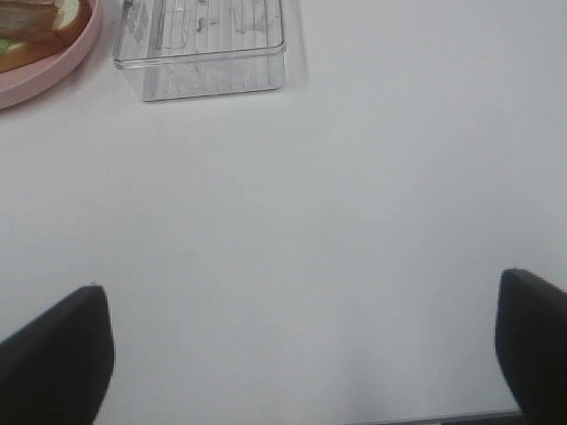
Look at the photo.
> The distance from the gripper fingertips to the plate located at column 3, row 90 is what?
a. 20 cm
b. 10 cm
c. 5 cm
d. 40 cm
d.
